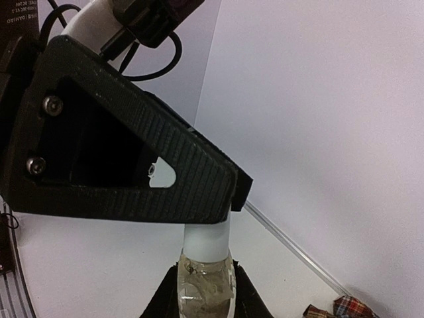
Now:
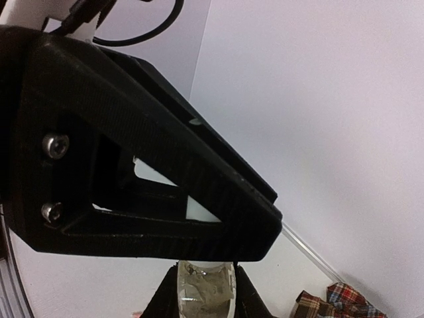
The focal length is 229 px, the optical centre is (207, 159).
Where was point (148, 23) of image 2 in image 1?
hidden
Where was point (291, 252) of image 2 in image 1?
[297, 267]
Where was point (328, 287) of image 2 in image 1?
[334, 301]
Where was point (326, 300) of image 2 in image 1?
[333, 313]
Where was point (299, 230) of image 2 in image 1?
[305, 245]
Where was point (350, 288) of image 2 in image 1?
[356, 301]
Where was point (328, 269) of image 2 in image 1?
[334, 284]
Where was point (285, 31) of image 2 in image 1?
[289, 51]
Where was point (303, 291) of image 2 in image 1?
[310, 305]
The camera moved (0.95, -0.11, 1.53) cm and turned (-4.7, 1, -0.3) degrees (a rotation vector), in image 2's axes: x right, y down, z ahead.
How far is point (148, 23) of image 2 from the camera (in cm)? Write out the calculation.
Same point in image 1: hidden, so can't triangulate
Estimated depth ≈ 58.4 cm
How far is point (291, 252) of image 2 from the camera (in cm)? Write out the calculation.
Same point in image 1: (297, 267)
Lens distortion: too large to triangulate
Estimated depth ≈ 61.6 cm
